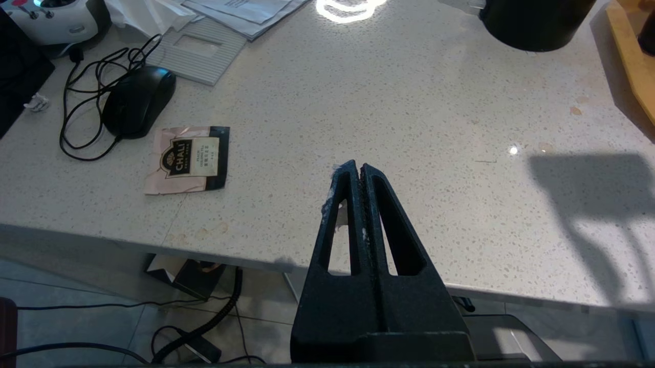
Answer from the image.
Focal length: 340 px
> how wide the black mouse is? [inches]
Something like 2.5in.
